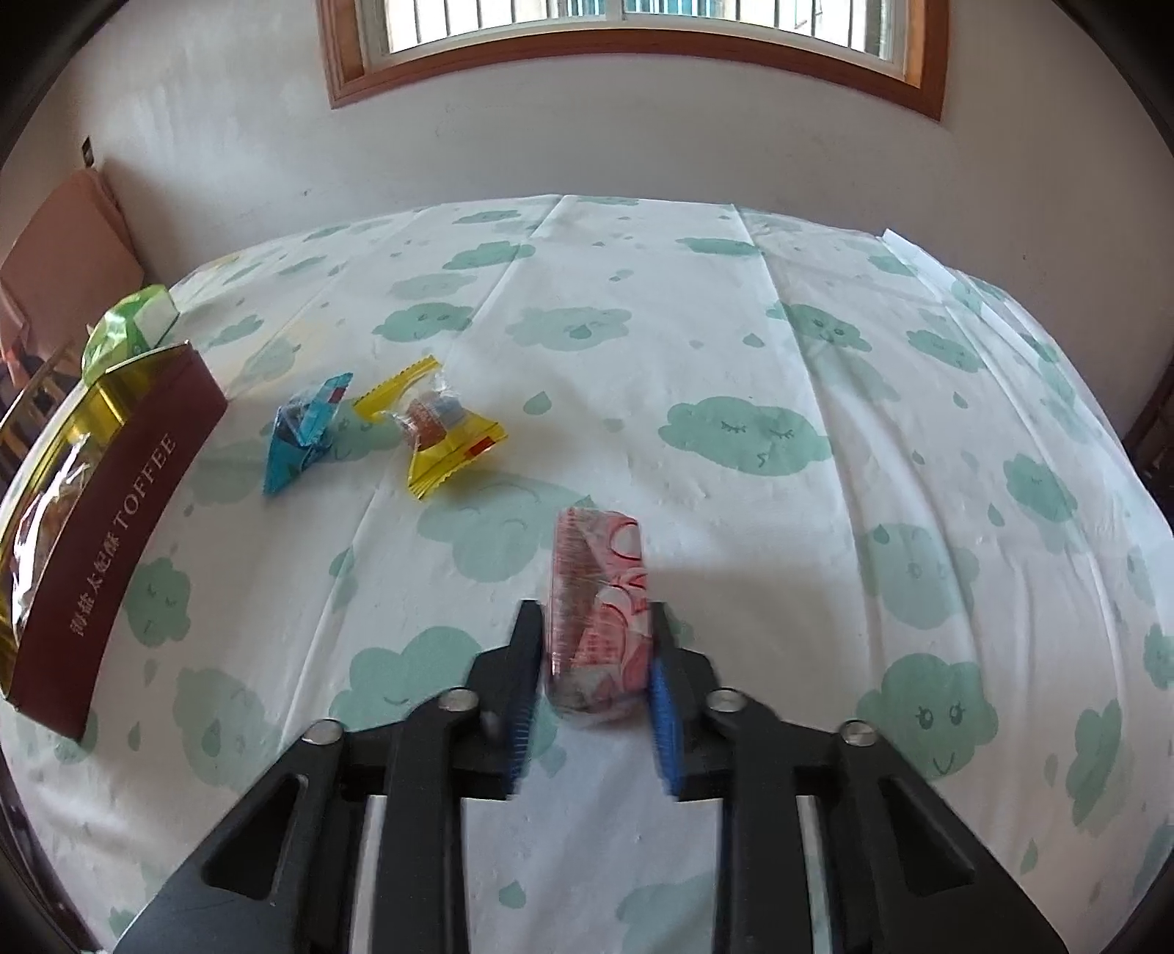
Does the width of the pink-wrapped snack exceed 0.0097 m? yes
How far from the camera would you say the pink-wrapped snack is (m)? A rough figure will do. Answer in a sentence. The pink-wrapped snack appears at a camera distance of 0.10 m.
